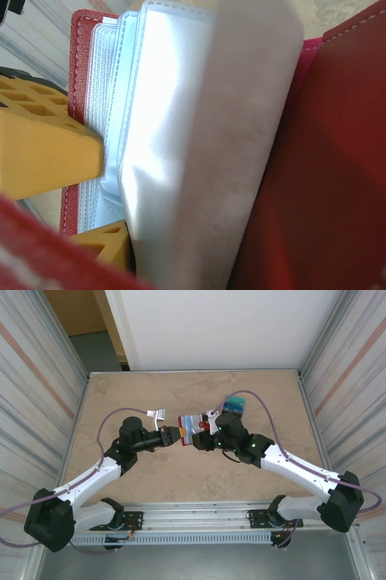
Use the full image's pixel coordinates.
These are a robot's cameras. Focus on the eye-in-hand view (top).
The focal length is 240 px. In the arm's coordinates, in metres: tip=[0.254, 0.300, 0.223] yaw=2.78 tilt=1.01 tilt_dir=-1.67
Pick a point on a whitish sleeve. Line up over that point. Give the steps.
Whitish sleeve: pixel (205, 152)
Spot straight below the gripper: (193, 229)
Error right in the picture ≈ 0.018 m
Error up in the picture ≈ 0.014 m
Picture right, in the arm's axes = (cos(yaw), sin(yaw)) = (cos(2.78), sin(2.78)) = (-0.935, 0.354)
Picture up, in the arm's axes = (-sin(yaw), cos(yaw)) = (-0.354, -0.935)
Move = error right × picture right + error up × picture up = 0.018 × (-0.935, 0.354) + 0.014 × (-0.354, -0.935) = (-0.022, -0.007) m
New position = tip + move = (0.254, 0.300) + (-0.022, -0.007) = (0.232, 0.293) m
Distance to move = √((-0.022)² + (-0.007)²) = 0.023 m
Already lined up (within 0.02 m)? 0.023 ≥ 0.02, so no
